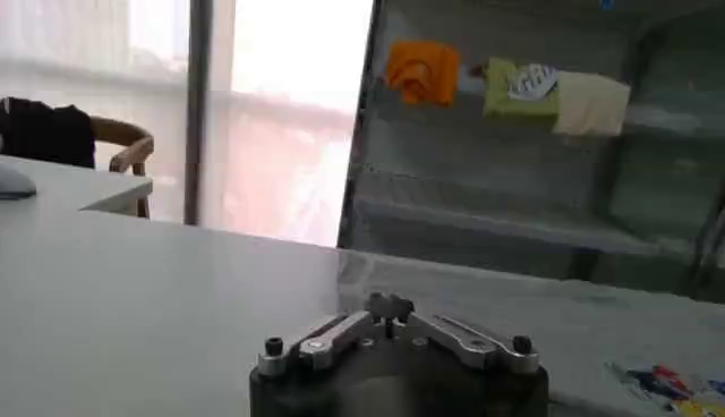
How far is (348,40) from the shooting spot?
1471mm

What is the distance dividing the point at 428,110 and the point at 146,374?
124.7cm

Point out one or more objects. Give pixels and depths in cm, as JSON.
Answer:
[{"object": "grey fabric", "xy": [544, 328], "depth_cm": 39.8}]

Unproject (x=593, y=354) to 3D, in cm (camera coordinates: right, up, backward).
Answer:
(22.4, -13.8, -36.2)

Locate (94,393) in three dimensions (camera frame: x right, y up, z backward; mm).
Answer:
(-168, -113, -231)

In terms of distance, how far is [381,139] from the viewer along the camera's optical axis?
1.369 m

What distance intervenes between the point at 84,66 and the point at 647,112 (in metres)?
2.056

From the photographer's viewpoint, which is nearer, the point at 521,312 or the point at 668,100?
the point at 521,312

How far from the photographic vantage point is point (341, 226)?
1.429 metres

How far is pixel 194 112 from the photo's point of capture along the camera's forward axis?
1.579 metres

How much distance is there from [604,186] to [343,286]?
1.328 m

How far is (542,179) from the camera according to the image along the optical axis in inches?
55.69

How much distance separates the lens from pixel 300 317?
34.4cm

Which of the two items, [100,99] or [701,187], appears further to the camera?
[100,99]

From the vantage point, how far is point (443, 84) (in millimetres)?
949

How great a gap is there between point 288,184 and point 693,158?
1.395m

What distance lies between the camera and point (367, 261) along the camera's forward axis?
49.3cm

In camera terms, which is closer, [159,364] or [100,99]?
[159,364]
